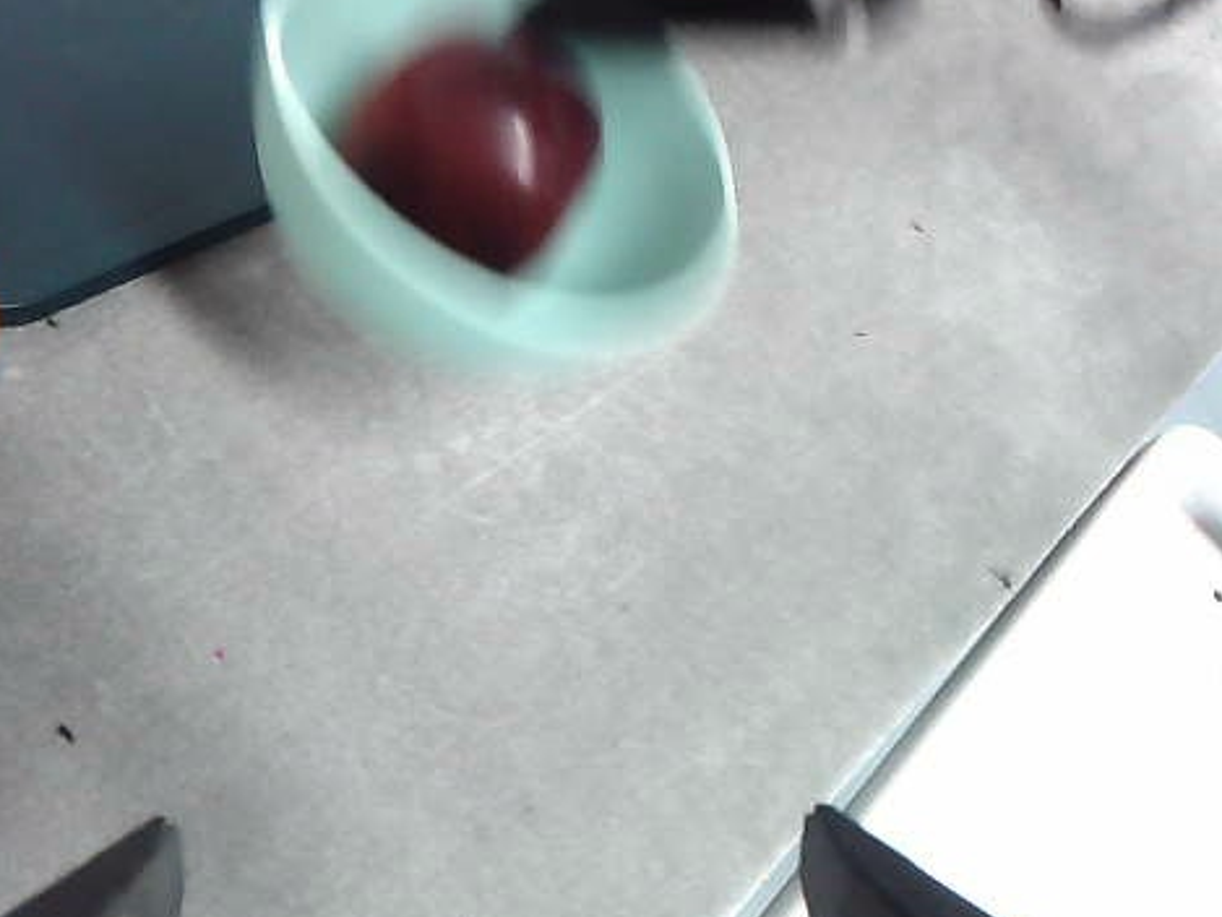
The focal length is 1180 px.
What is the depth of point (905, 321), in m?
0.47
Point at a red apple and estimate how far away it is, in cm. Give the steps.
Position in the image: (472, 136)
Endpoints: (394, 72), (572, 199)
Apparent size = sqrt((572 - 394)^2 + (199 - 72)^2) = 219 px
True size: about 5.7 cm
Depth = focal length * true size / apparent size = 1180 * 5.7 / 219 = 30.7 cm
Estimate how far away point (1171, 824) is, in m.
0.41
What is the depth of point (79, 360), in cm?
34.0
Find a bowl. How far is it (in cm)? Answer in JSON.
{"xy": [629, 272], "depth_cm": 34.0}
